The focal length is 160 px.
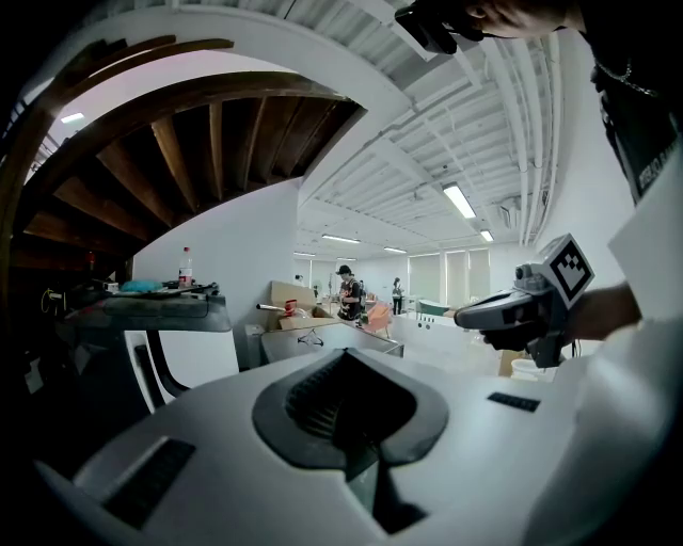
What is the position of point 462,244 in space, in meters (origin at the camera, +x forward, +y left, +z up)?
(4.920, -4.339, 0.973)

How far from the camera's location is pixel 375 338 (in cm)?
85.6

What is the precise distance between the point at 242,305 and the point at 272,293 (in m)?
0.355

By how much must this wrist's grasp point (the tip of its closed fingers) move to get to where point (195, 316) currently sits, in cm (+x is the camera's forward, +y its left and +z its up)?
(30.8, 49.3, -9.5)

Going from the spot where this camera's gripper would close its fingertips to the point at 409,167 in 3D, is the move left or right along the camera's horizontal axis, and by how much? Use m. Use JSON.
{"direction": "right", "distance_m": 0.757}

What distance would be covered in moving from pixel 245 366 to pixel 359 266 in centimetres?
591.2

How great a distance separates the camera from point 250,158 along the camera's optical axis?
100.8 centimetres

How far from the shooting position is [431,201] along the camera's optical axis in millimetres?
2582

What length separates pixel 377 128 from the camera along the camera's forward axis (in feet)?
3.378

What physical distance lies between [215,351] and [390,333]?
4.073 m

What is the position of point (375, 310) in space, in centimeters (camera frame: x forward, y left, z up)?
(414.0, -89.5, -103.8)

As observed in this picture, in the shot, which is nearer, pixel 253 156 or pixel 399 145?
pixel 253 156

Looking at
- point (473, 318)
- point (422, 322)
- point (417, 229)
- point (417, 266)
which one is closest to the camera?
point (473, 318)

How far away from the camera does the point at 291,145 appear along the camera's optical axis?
4.073 feet

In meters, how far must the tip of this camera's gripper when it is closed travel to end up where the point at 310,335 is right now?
0.855

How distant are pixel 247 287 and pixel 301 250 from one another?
3.940 metres

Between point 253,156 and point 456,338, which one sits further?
point 456,338

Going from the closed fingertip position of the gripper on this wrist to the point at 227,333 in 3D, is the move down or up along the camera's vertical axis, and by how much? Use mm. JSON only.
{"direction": "down", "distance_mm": 180}

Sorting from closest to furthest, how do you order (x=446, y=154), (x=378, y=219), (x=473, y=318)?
(x=473, y=318)
(x=446, y=154)
(x=378, y=219)

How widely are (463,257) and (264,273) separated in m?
6.366

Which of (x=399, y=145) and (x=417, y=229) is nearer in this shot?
(x=399, y=145)

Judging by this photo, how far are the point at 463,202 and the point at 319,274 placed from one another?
4.919 meters

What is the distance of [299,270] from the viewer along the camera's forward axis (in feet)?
19.088

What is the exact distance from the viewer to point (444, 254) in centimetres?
545.4

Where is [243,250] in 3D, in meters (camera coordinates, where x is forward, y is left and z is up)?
(1.578, 1.054, 0.236)

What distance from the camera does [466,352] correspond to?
269.4 cm

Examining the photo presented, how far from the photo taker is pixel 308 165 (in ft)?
5.792
